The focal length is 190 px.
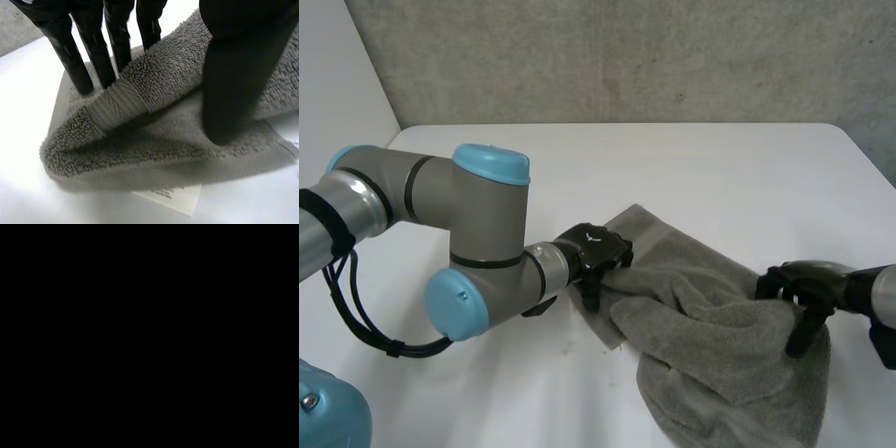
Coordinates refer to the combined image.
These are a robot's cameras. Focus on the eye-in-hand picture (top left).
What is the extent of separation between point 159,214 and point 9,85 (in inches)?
15.79

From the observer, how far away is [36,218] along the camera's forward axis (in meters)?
0.210

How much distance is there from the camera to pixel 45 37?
571mm

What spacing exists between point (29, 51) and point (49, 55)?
0.095 metres

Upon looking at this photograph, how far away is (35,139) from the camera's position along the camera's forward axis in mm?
285

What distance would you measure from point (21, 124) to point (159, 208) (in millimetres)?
269

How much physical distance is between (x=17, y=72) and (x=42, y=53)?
0.084 metres

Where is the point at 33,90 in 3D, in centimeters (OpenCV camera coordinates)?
(-22.9, -4.3, 36.2)

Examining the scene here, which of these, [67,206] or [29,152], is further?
[29,152]

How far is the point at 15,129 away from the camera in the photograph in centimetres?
30.7

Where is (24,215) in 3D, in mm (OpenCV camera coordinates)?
(-147, 121, 215)

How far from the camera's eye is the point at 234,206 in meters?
0.181

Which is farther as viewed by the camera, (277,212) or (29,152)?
(29,152)

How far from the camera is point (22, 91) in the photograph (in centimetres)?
36.7

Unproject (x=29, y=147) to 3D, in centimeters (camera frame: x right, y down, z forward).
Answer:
(-18.1, 5.4, 27.8)

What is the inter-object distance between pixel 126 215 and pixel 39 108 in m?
0.242

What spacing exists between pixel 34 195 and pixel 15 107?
0.190 metres

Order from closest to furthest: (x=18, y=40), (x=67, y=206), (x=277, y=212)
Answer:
(x=277, y=212)
(x=67, y=206)
(x=18, y=40)

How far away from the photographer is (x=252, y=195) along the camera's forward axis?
0.184 metres

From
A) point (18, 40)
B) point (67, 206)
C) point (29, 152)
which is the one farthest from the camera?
point (18, 40)

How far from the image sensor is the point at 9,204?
0.227 meters

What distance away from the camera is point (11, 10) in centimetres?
52.0

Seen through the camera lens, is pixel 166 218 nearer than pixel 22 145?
Yes
